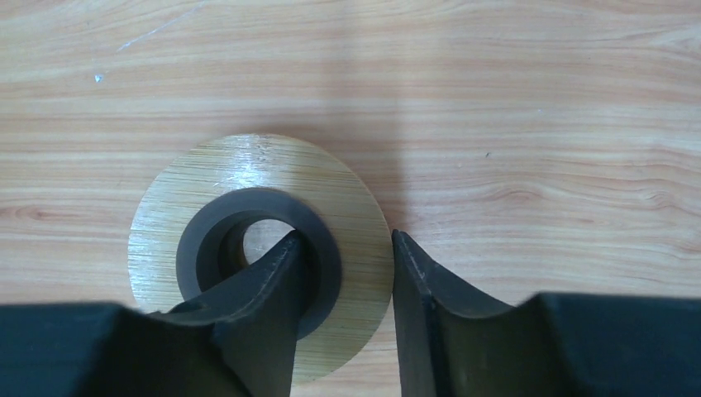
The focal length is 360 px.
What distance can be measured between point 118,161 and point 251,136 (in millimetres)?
71

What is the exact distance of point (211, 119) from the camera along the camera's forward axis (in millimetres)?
147

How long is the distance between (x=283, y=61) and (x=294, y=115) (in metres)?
0.022

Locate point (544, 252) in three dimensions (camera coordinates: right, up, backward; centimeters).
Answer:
(8.5, -2.4, -15.1)

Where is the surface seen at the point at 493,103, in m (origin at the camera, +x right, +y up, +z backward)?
(0.059, 0.038, -0.143)

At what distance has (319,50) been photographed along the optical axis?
0.466ft

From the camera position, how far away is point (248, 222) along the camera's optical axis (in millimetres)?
143

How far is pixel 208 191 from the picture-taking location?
12.6 cm

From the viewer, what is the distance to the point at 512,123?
144 millimetres

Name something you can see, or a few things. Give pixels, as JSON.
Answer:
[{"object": "dark ring", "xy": [256, 248]}]

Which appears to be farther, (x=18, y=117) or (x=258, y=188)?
(x=18, y=117)

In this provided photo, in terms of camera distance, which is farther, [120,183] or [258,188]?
[120,183]

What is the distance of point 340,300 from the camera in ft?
0.429

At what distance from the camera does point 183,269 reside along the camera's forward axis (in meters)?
0.129

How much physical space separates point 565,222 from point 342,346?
0.347 ft

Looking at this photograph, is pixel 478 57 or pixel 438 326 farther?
pixel 478 57

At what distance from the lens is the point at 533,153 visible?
14.5 cm

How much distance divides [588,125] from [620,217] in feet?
0.137
